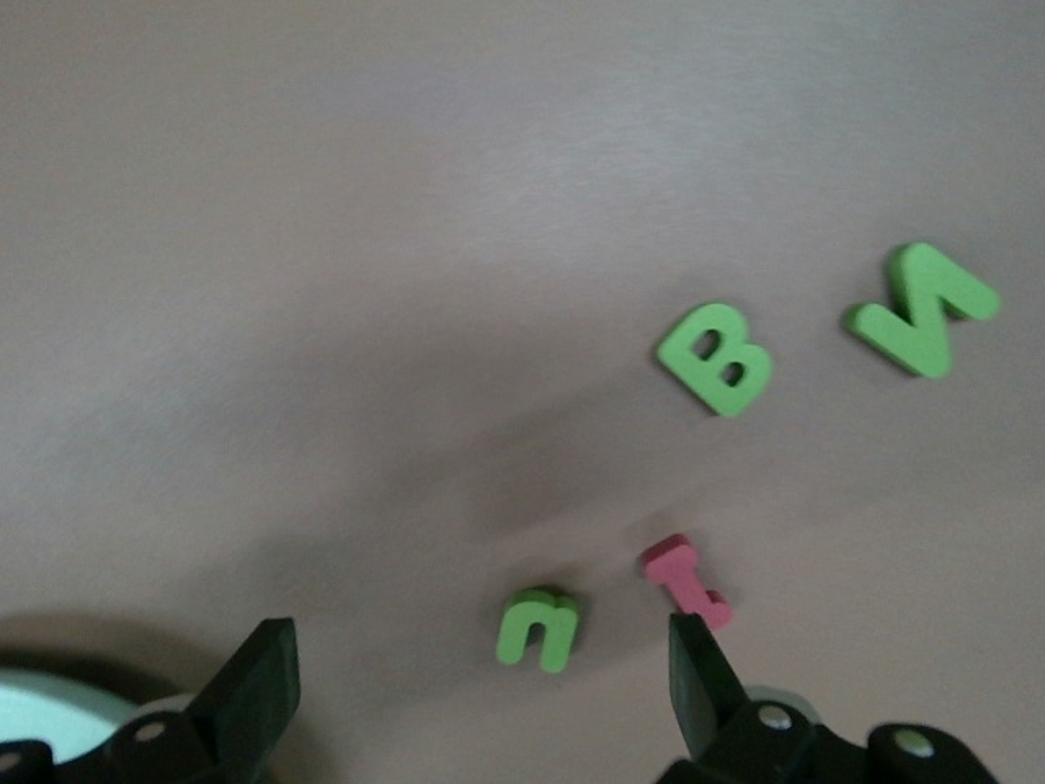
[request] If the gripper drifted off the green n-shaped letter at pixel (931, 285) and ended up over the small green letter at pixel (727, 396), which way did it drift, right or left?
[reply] left
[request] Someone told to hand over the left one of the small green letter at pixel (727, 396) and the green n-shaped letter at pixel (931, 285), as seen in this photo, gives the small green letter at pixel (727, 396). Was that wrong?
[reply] no
